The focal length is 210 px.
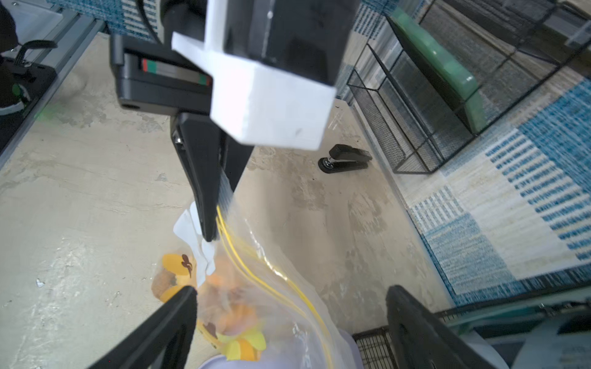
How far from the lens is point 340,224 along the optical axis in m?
0.43

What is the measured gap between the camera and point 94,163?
0.32m

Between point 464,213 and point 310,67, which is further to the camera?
point 464,213

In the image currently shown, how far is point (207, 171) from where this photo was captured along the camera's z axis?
132 millimetres

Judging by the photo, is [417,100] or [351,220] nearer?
[351,220]

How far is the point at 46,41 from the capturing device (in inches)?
13.49

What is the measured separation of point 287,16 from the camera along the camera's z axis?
5.7 cm

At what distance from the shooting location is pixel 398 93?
608mm

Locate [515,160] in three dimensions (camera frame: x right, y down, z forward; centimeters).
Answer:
(41.0, -3.9, 38.2)

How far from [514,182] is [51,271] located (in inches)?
27.65

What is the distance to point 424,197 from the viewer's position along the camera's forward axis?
20.71 inches

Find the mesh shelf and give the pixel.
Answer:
(416, 122)

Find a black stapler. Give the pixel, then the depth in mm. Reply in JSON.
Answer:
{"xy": [345, 157], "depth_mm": 487}

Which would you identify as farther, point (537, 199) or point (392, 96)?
point (392, 96)

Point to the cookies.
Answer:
(230, 303)

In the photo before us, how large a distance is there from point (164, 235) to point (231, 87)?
299mm

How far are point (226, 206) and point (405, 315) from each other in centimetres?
11.5

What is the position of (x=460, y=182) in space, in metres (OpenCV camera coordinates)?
(0.370, -0.002, 0.459)

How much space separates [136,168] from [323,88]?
372 millimetres

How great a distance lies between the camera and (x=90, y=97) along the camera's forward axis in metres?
0.38
